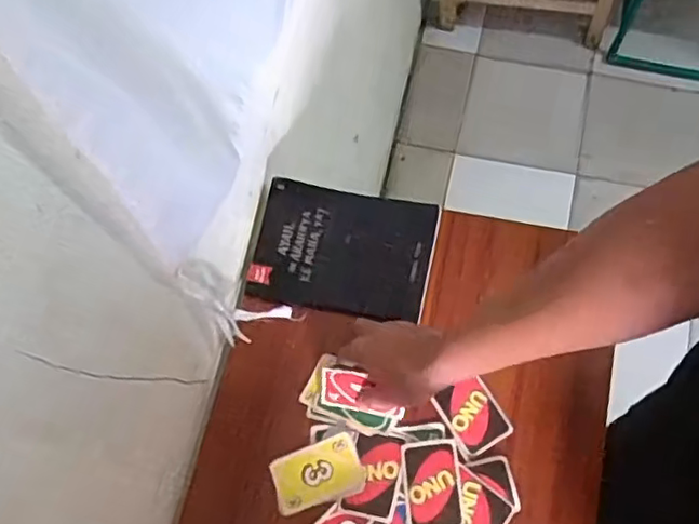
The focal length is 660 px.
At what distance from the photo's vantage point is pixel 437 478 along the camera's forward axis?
637 mm

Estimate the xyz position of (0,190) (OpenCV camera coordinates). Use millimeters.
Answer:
(-182, -37, 378)

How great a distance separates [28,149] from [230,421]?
0.453 metres

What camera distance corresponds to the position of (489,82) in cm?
167.6

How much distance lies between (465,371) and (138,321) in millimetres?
262

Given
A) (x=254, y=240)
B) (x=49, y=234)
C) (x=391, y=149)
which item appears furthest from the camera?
(x=391, y=149)

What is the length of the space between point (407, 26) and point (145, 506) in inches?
48.39

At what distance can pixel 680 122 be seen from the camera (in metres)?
1.647

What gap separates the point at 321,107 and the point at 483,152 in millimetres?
429

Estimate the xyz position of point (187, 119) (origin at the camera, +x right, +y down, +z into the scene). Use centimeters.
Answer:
(-11.7, -10.4, 51.1)

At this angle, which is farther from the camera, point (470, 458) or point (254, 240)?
point (254, 240)

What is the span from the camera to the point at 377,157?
5.158 ft

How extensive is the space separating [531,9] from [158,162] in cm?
137.9

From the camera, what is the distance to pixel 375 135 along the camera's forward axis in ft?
5.113

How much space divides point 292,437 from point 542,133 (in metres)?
1.175

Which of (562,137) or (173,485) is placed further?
(562,137)

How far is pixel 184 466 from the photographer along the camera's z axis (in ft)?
2.125

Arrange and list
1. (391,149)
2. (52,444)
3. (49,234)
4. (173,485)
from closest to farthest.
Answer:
(49,234), (52,444), (173,485), (391,149)

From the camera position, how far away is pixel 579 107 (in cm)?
167.6

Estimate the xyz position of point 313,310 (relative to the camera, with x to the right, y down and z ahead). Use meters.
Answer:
(-0.037, 0.053, 0.725)

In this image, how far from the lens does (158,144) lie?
19.52 inches

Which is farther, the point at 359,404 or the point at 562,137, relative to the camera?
the point at 562,137

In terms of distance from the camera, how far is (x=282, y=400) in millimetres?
765
